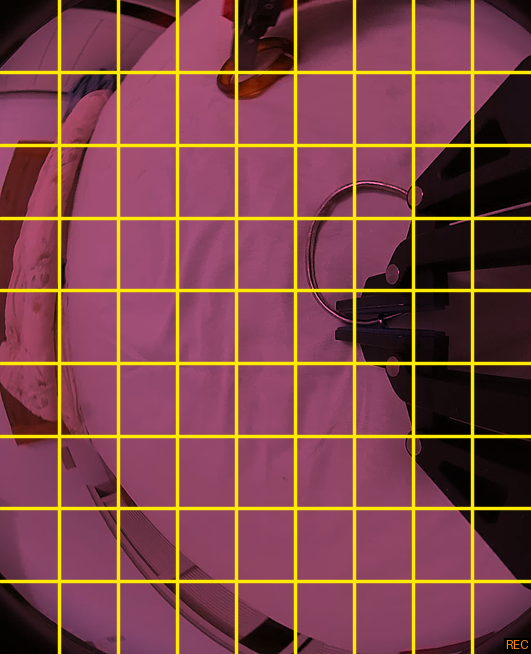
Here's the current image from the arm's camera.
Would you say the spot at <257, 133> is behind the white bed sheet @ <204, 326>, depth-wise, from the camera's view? No
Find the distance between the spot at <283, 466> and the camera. Its depth is about 15.4cm.
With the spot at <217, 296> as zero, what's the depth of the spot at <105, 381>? 24.2cm farther.
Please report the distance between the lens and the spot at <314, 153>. Its depth is about 11.9cm.
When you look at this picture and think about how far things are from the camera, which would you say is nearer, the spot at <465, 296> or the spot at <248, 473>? Closer: the spot at <465, 296>
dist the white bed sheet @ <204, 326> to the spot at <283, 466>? roughly 11.8cm
